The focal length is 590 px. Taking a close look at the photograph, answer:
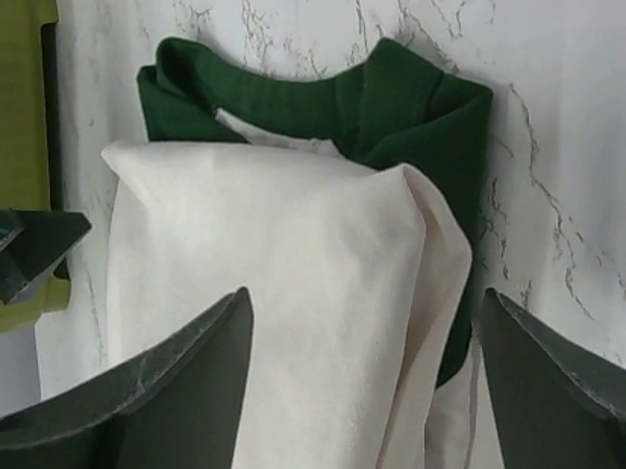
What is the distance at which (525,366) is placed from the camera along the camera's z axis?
10.5 centimetres

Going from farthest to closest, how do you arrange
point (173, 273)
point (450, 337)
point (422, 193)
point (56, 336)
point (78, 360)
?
1. point (56, 336)
2. point (78, 360)
3. point (173, 273)
4. point (450, 337)
5. point (422, 193)

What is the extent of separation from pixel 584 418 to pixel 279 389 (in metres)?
0.151

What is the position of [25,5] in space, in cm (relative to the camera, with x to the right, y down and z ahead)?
(-24.1, -19.3, 51.9)

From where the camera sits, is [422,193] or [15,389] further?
[15,389]

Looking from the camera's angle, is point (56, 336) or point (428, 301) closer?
point (428, 301)

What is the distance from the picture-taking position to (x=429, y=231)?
162mm

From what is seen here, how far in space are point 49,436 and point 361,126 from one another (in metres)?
0.153

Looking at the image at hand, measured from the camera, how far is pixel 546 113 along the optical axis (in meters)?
0.160

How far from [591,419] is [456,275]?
0.092m

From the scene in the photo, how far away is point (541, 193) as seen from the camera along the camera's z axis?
0.164 meters

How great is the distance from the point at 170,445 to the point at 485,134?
0.127 m

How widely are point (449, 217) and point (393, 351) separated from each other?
4.1cm

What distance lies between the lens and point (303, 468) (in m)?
0.198

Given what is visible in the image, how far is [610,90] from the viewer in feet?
0.472

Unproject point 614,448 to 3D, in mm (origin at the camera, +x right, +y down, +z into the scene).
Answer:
(35, 25, 65)

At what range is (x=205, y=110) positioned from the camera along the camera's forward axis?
12.34 inches

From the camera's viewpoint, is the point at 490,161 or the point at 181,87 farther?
the point at 181,87

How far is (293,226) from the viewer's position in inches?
8.14

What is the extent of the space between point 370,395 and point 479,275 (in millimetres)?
51

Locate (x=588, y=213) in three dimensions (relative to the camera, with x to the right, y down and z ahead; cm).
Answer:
(7.4, -0.6, 15.3)

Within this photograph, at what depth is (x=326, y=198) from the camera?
187 mm

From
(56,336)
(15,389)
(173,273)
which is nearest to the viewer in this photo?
(173,273)
